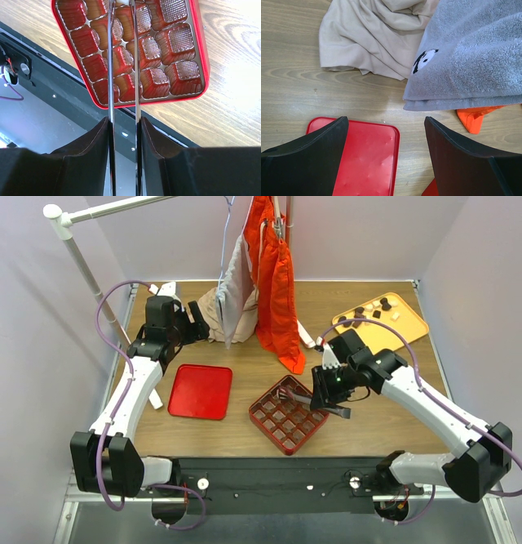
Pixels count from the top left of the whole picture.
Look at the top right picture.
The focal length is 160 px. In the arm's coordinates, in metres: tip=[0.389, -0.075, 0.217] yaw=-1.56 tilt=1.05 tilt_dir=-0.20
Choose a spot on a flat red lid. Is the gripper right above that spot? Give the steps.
Flat red lid: at (367, 159)
Going straight down, the gripper lands at: (358, 121)
Error right in the picture ≈ 0.020 m
Error up in the picture ≈ -0.078 m
Picture right, in the arm's axes = (cos(yaw), sin(yaw)) = (cos(-1.56), sin(-1.56)) = (0.011, -1.000)
Picture up, in the arm's axes = (-sin(yaw), cos(yaw)) = (1.000, 0.011)
Move = error right × picture right + error up × picture up = 0.020 × (0.011, -1.000) + (-0.078) × (1.000, 0.011) = (-0.078, -0.021) m
New position = tip + move = (0.389, -0.075) + (-0.078, -0.021) = (0.311, -0.096) m
Length of the move = √((-0.078)² + (-0.021)²) = 0.081 m
Lined up (within 0.02 m)? 0.081 ≥ 0.02, so no
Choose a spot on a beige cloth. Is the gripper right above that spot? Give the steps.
Beige cloth: at (367, 37)
Going straight down, the gripper lands at: (358, 121)
Error right in the picture ≈ 0.011 m
Error up in the picture ≈ 0.173 m
Picture right, in the arm's axes = (cos(yaw), sin(yaw)) = (cos(-1.56), sin(-1.56)) = (0.011, -1.000)
Picture up, in the arm's axes = (-sin(yaw), cos(yaw)) = (1.000, 0.011)
Move = error right × picture right + error up × picture up = 0.011 × (0.011, -1.000) + 0.173 × (1.000, 0.011) = (0.173, -0.009) m
New position = tip + move = (0.389, -0.075) + (0.173, -0.009) = (0.562, -0.084) m
Length of the move = √(0.173² + (-0.009)²) = 0.173 m
Lined up (within 0.02 m)? 0.173 ≥ 0.02, so no
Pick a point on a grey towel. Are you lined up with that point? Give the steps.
Grey towel: at (473, 53)
Going straight down, the gripper lands at: (358, 121)
Error right in the picture ≈ 0.059 m
Error up in the picture ≈ 0.052 m
Picture right, in the arm's axes = (cos(yaw), sin(yaw)) = (cos(-1.56), sin(-1.56)) = (0.011, -1.000)
Picture up, in the arm's axes = (-sin(yaw), cos(yaw)) = (1.000, 0.011)
Move = error right × picture right + error up × picture up = 0.059 × (0.011, -1.000) + 0.052 × (1.000, 0.011) = (0.053, -0.058) m
New position = tip + move = (0.389, -0.075) + (0.053, -0.058) = (0.442, -0.133) m
Length of the move = √(0.053² + (-0.058)²) = 0.079 m
Lined up (within 0.02 m)? 0.079 ≥ 0.02, so no
